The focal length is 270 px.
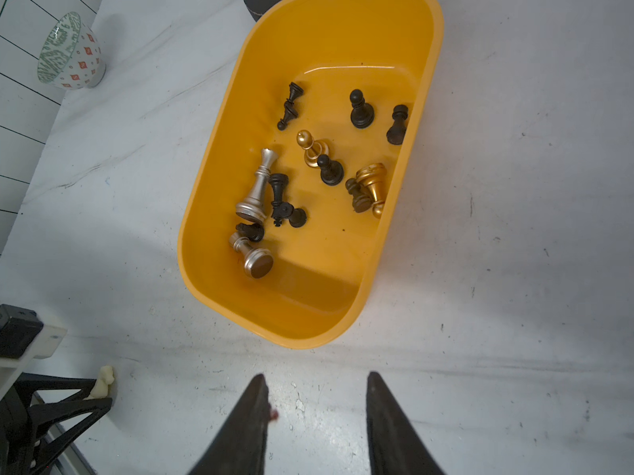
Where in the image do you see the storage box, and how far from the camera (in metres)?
(208, 185), 0.229 metres

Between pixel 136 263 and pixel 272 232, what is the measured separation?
0.20 metres

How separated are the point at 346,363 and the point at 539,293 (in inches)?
5.51

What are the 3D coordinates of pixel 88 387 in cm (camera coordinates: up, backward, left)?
(-16.3, -30.6, 26.5)

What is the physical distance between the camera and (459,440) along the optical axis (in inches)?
6.93

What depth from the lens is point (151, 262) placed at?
12.70 inches

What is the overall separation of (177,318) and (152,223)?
0.400 feet

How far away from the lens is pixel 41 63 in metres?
0.44

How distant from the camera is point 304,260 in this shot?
240mm

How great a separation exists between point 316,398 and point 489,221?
0.600 feet

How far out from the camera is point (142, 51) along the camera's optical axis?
424 millimetres

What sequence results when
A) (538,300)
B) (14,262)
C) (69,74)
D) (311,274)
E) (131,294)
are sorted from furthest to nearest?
(14,262)
(69,74)
(131,294)
(311,274)
(538,300)

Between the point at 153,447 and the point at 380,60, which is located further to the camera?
the point at 153,447

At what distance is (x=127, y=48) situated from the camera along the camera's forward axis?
0.45 metres

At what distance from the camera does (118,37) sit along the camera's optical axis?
46.6cm

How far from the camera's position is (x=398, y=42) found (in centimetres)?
21.5

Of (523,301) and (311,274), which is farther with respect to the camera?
(311,274)

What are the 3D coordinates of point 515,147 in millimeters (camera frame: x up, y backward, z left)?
(61, -195, -144)
